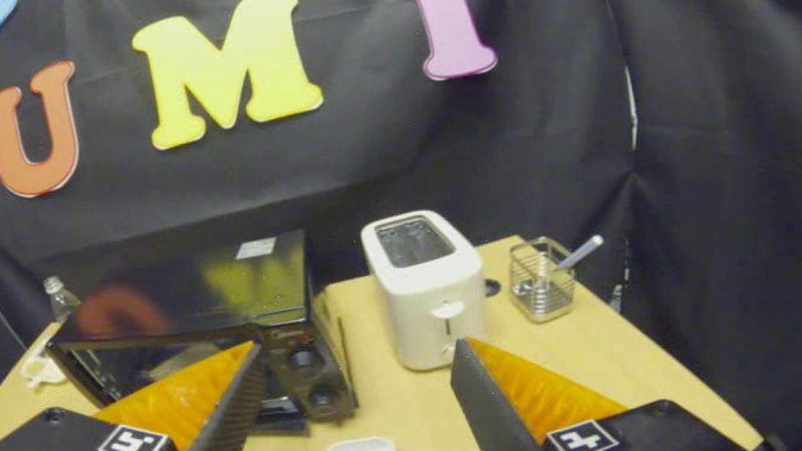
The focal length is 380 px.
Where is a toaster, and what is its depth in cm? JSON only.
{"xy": [424, 284], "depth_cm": 41.0}
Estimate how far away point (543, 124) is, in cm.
77.7
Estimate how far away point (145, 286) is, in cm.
45.8
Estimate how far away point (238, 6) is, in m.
0.651
